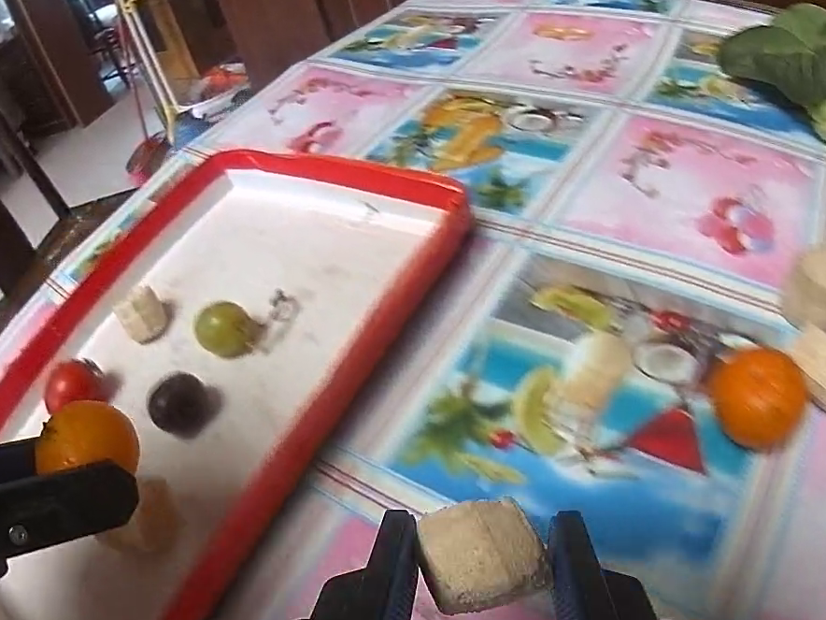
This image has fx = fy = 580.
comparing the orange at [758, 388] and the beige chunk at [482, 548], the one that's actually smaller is the beige chunk.
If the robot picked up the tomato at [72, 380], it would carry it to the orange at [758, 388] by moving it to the right in the frame.
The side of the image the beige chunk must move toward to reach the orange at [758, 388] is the right.
